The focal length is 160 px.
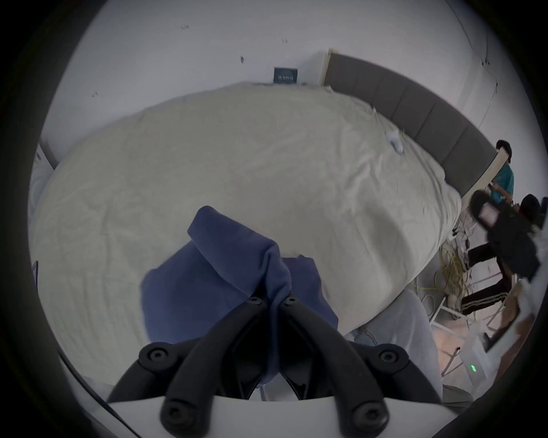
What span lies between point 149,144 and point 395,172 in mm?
733

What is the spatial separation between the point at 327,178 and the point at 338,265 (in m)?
0.188

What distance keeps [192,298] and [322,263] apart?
0.187 meters

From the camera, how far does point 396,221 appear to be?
294mm

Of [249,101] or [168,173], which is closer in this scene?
[168,173]

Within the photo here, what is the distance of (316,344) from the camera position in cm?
5.3

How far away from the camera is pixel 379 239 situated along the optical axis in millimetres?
265

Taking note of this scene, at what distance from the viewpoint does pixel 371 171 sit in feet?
1.198

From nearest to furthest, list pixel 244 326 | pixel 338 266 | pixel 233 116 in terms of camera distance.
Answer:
pixel 244 326
pixel 338 266
pixel 233 116

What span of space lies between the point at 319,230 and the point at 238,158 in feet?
0.743

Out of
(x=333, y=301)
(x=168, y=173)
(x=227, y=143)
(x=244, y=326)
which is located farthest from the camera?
(x=227, y=143)

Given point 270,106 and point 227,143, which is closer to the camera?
point 227,143

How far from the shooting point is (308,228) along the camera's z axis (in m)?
0.261

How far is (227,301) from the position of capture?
0.557 feet

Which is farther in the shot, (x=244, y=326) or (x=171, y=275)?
(x=171, y=275)

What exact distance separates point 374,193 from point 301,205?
0.634ft

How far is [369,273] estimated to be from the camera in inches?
9.06

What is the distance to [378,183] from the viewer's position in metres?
0.347

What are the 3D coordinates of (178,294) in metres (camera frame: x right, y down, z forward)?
(-0.122, 0.095, 0.168)

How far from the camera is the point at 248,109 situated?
480 mm

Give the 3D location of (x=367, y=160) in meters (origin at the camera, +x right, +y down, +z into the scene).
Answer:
(0.263, -0.168, 0.389)

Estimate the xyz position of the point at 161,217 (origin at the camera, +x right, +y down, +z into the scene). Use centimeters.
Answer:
(-19.7, -0.4, 23.7)

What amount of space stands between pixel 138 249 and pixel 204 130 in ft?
1.158
